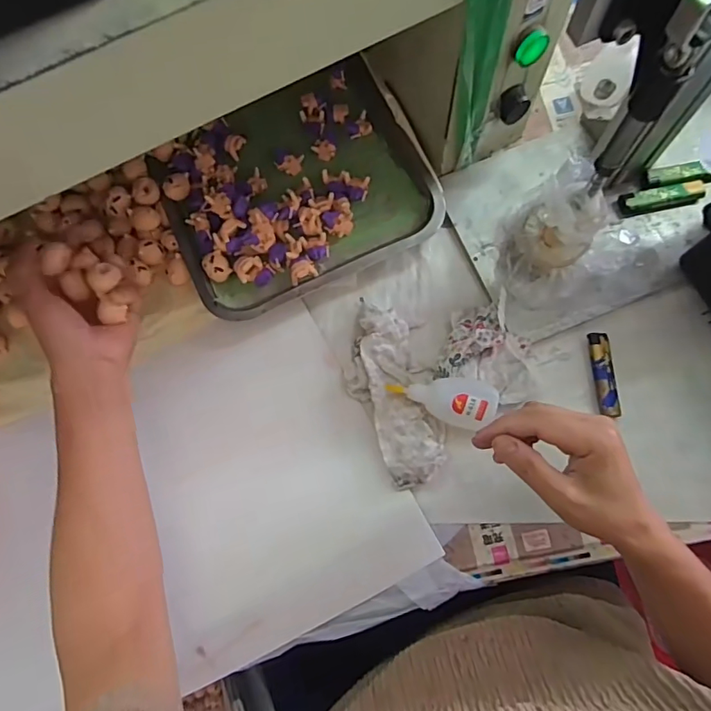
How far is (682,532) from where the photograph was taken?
430 millimetres

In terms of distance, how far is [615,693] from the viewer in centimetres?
34.7

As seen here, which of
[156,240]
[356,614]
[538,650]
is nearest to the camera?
[538,650]

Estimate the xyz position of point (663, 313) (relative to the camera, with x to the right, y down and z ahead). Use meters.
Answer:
(0.301, -0.041, 0.477)

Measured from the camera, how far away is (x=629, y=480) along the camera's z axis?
33.3 centimetres

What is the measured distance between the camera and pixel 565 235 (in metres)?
0.391

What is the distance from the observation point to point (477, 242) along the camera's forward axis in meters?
0.500

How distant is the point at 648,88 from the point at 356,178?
291 millimetres

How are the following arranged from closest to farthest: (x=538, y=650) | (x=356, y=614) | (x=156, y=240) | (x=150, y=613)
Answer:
(x=150, y=613)
(x=538, y=650)
(x=356, y=614)
(x=156, y=240)

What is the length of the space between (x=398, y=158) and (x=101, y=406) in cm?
37.9

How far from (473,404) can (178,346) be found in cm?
29.0

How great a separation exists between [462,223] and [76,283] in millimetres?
370

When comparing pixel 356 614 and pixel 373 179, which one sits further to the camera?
pixel 373 179

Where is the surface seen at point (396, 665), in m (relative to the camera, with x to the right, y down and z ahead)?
(0.035, 0.267, 0.420)

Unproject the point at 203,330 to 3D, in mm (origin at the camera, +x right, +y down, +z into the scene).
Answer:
(-153, -25, 490)

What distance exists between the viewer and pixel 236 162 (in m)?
0.532

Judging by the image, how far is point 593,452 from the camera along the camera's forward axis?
0.325 m

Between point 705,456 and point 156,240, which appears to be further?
point 156,240

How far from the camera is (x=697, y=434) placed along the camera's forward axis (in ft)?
1.471

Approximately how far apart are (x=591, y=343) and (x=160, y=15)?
425 mm

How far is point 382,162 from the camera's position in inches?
20.41

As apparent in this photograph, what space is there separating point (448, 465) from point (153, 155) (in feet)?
1.435
